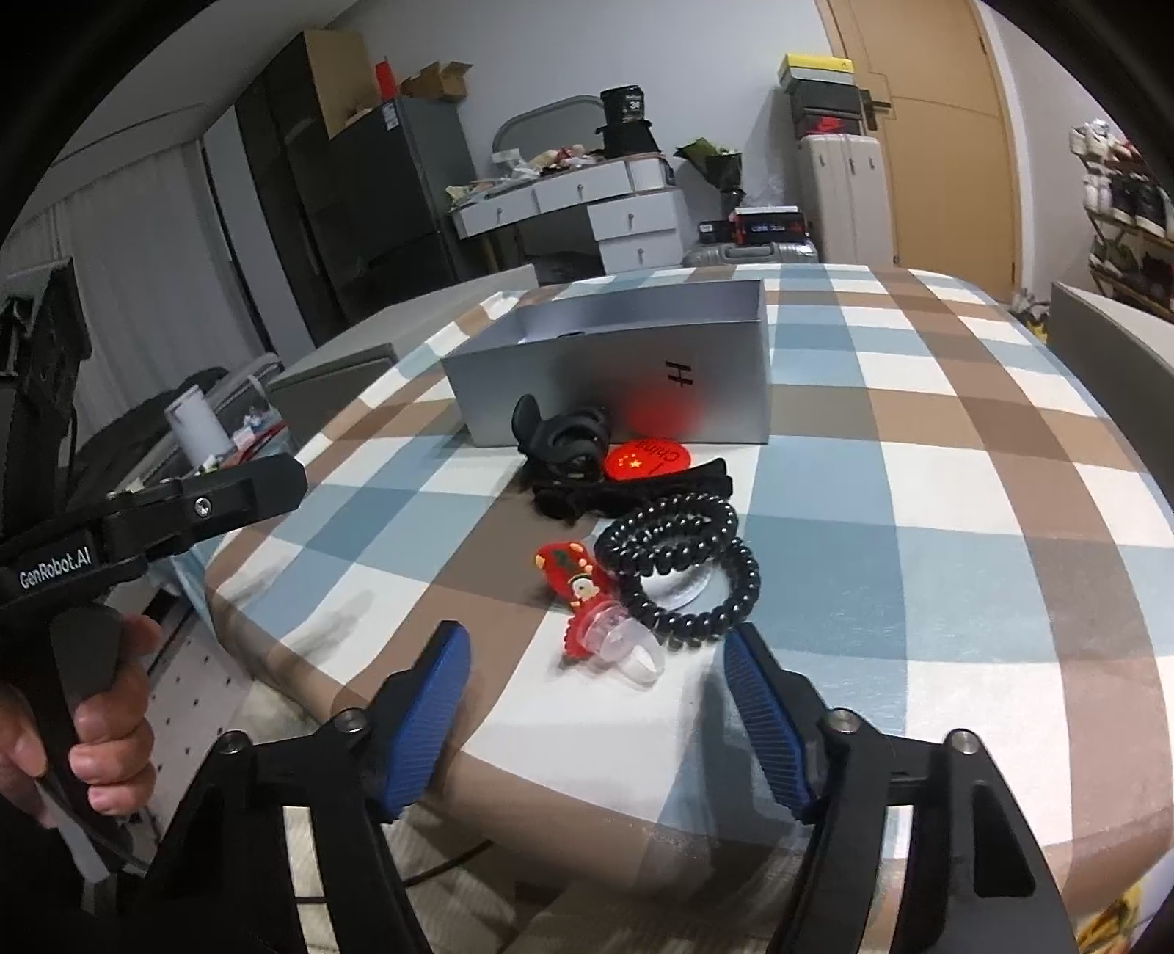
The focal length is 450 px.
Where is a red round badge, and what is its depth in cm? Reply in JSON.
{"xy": [650, 455], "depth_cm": 22.2}
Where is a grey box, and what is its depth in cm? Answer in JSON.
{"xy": [679, 359], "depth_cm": 20.5}
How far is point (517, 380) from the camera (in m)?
0.24
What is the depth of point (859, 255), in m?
1.27
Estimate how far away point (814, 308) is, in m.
0.37
